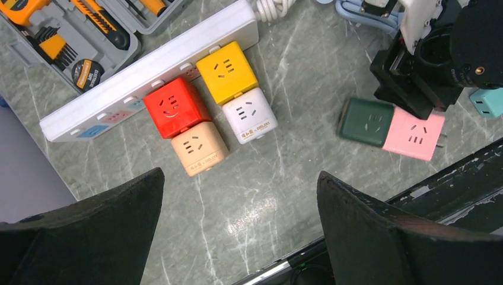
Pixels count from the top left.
If an object sitting exactly at the photo's centre swapped places with the white plastic power strip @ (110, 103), which way would the white plastic power strip move, right or left? right
Tap the beige cube adapter @ (201, 151) on its side farthest from the white plastic power strip. Does it scoot right or left as the camera sees it? left
